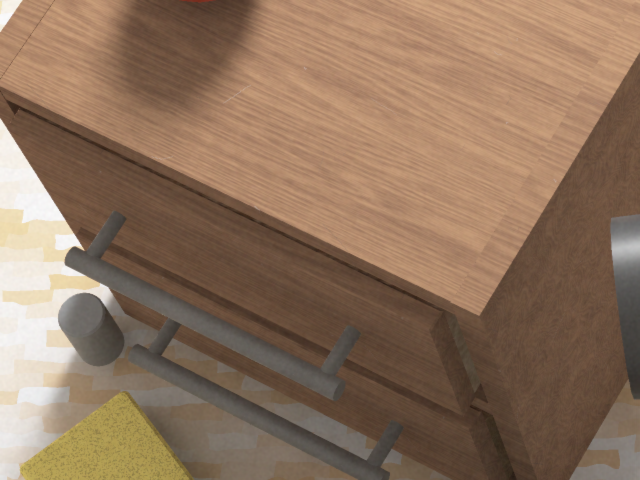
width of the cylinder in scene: 0.03 meters
